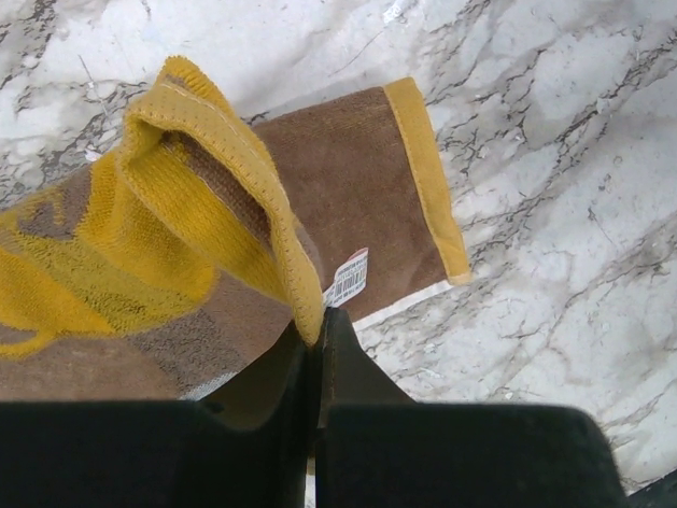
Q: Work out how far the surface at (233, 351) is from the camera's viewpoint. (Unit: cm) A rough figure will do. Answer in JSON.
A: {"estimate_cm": 26}
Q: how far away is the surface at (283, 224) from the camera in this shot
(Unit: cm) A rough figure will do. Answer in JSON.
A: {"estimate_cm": 12}
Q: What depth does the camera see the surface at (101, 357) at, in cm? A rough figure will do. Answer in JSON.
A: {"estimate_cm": 24}
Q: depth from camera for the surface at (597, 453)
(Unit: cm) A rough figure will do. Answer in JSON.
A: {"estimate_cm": 3}
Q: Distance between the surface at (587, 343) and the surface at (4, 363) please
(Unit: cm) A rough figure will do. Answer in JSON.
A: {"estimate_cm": 35}
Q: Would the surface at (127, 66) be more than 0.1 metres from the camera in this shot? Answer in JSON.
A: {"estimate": true}
